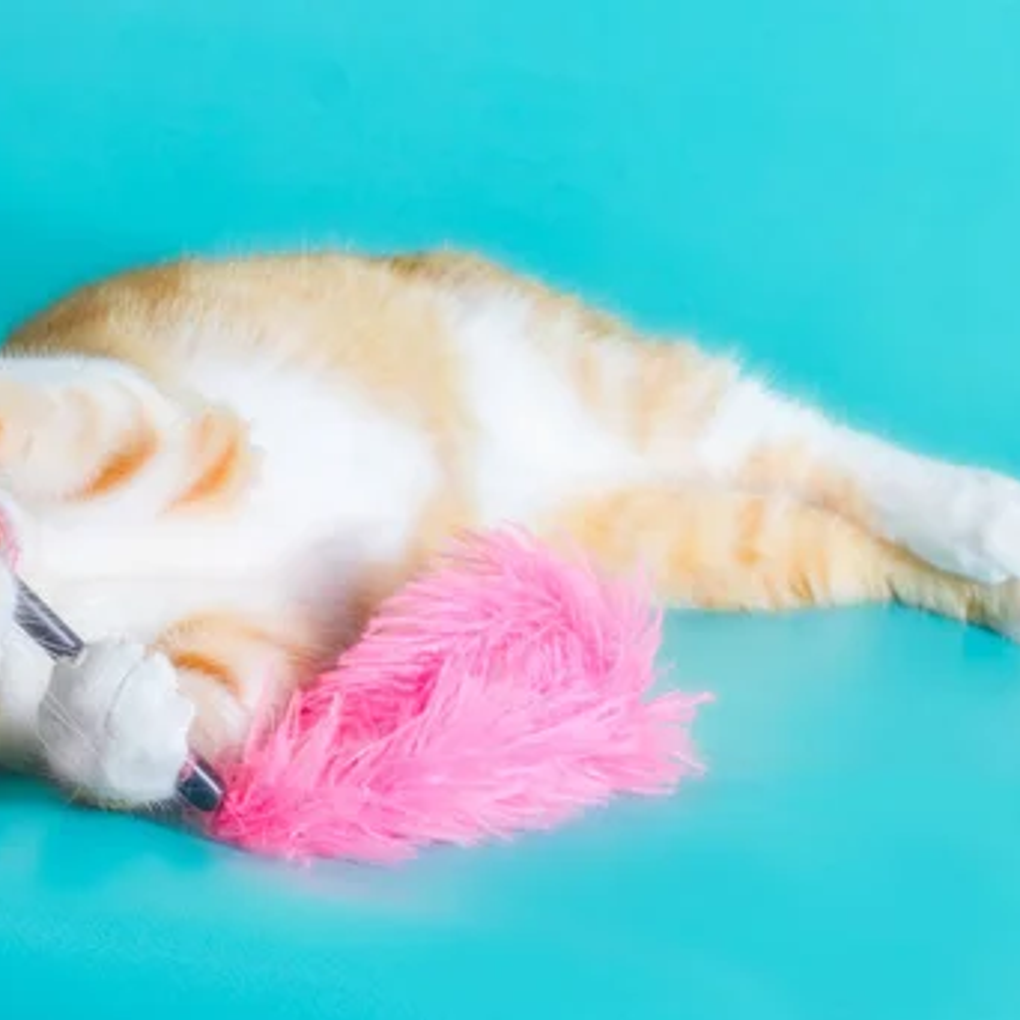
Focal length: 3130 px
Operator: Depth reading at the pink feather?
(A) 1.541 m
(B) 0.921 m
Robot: (B) 0.921 m
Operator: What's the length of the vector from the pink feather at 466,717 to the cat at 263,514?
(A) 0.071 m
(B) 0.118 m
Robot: (B) 0.118 m
